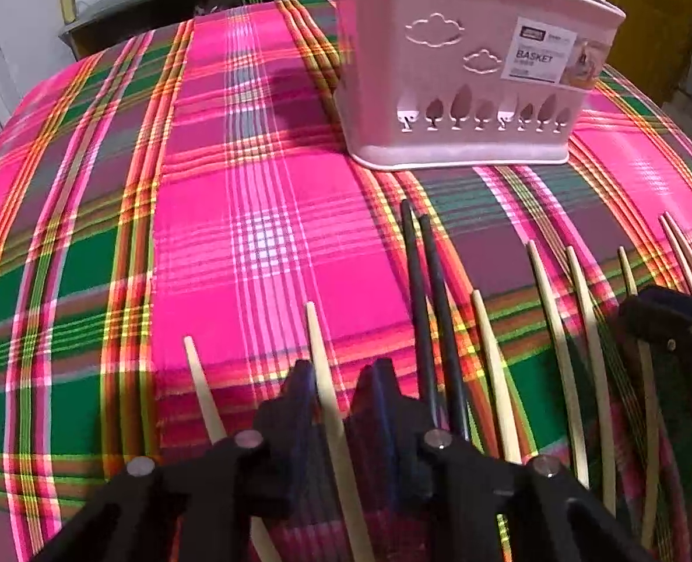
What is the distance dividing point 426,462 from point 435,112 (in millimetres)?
153

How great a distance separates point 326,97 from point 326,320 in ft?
0.53

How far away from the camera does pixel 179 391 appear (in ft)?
0.40

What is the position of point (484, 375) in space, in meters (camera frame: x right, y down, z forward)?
(0.053, 0.036, 0.126)

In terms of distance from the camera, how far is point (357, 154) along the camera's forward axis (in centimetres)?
18.3

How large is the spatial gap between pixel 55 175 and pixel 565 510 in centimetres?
32.0

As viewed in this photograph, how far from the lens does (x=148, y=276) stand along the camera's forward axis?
0.15 metres

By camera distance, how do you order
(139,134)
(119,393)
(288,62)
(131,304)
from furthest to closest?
1. (288,62)
2. (139,134)
3. (131,304)
4. (119,393)

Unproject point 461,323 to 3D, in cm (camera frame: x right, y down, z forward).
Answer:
(4.6, 1.7, 13.8)

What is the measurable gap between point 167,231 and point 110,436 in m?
0.10

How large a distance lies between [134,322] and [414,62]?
166mm

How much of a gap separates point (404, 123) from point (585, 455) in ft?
0.56

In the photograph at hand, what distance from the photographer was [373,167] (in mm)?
181

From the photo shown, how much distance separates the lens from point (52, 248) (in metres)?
0.16

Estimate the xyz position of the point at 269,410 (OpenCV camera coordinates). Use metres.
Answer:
(-0.020, 0.034, 0.089)

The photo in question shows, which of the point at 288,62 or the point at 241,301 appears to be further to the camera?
the point at 288,62

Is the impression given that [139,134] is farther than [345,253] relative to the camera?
Yes

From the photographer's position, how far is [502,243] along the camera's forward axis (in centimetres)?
15.6

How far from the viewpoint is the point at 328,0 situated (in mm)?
361

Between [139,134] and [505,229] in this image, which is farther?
[139,134]

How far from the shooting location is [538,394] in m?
0.12

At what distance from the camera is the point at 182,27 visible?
33.5cm

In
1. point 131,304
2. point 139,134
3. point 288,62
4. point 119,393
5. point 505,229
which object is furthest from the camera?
point 288,62
